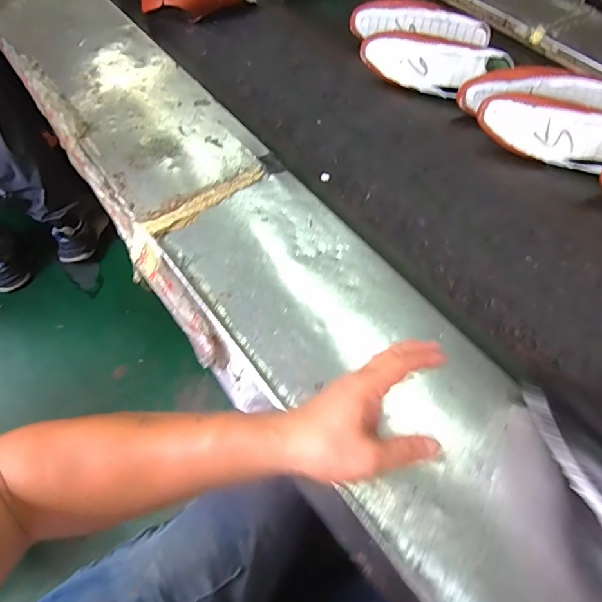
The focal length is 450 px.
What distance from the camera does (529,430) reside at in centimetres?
48.1

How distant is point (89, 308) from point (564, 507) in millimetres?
1258

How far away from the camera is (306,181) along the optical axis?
71.0 centimetres

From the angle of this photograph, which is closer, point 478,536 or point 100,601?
point 478,536

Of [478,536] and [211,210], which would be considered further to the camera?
[211,210]

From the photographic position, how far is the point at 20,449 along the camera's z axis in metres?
0.33

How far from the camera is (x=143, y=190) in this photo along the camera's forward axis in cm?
64.0

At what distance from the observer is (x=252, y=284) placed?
56.9cm

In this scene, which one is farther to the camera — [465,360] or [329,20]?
[329,20]

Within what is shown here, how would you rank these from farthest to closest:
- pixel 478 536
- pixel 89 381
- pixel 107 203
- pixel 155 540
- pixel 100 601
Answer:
pixel 89 381 → pixel 107 203 → pixel 155 540 → pixel 100 601 → pixel 478 536

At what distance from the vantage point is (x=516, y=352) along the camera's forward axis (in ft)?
1.87

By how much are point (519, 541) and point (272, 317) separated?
12.97 inches

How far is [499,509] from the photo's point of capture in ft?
1.46

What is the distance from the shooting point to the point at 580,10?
1.00 metres

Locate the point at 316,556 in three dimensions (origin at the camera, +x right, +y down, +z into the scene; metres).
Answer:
(0.021, 0.355, 0.658)

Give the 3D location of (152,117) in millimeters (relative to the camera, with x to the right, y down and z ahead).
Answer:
(-243, -301, 722)

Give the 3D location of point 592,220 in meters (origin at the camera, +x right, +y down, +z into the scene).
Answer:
(0.465, -0.129, 0.722)

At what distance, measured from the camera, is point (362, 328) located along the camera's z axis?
0.53 metres

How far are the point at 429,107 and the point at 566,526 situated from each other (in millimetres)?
709

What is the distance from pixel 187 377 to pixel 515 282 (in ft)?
2.84

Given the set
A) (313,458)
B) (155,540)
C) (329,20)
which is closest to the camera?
(313,458)

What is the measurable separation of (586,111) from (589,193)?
5.19 inches

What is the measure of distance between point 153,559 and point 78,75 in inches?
30.36
